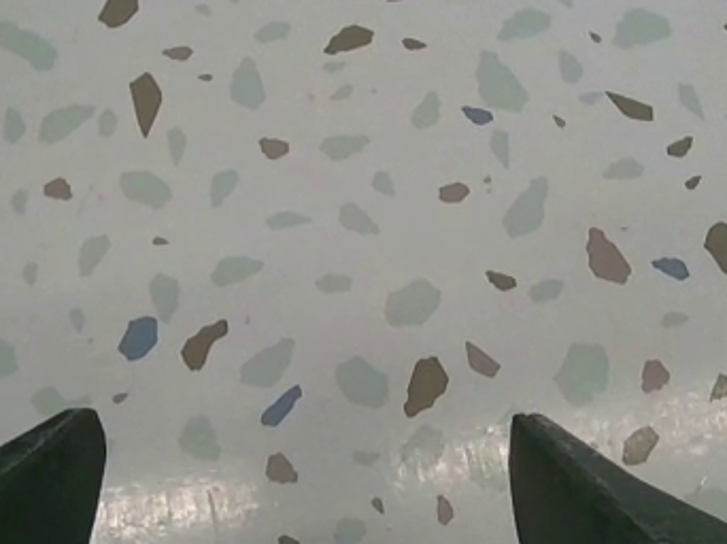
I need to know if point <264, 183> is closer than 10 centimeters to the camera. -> No.
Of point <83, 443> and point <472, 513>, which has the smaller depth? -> From the camera's viewpoint, the closer of point <83, 443> and point <472, 513> is point <83, 443>.
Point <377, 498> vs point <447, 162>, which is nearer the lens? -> Of point <447, 162> and point <377, 498>, the one nearer the lens is point <377, 498>.
